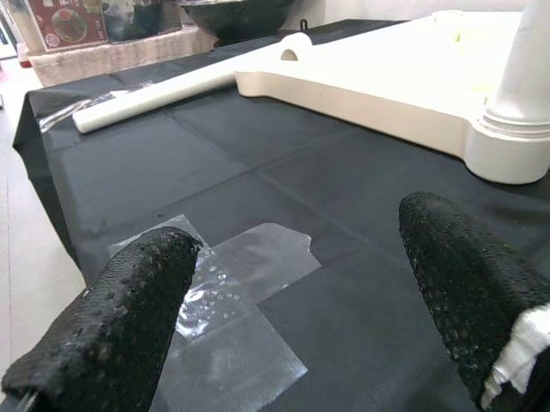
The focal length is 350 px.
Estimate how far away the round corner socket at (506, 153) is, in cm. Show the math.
True span ~ 3.2 cm
Edges: (500, 182), (511, 136)
Span in the image = sqrt((511 - 500)**2 + (182 - 136)**2) = 47 px
Depth = focal length * true span / span in the image = 350 * 3.2 / 47 = 23.8 cm
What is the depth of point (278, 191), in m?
0.27
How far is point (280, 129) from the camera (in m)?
0.38
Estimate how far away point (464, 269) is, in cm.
7.1
